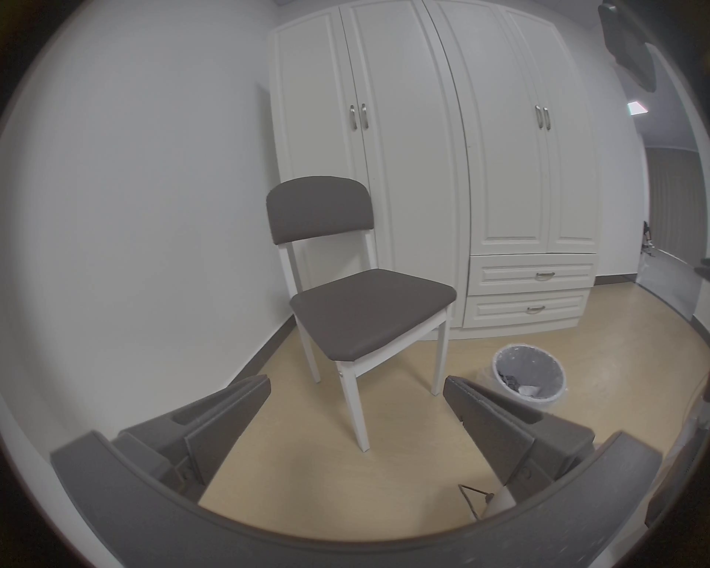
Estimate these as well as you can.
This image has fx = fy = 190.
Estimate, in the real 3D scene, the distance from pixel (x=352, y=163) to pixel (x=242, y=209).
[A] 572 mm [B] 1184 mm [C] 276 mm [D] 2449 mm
[A] 572 mm
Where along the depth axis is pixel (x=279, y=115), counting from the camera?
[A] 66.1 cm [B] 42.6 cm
[A] 66.1 cm
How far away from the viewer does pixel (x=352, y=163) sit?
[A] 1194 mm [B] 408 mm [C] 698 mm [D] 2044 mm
[C] 698 mm
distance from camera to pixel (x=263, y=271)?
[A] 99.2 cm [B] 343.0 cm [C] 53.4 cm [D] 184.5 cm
[A] 99.2 cm
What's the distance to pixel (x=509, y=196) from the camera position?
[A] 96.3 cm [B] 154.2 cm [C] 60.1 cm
[C] 60.1 cm
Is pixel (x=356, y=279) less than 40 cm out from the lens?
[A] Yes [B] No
[B] No
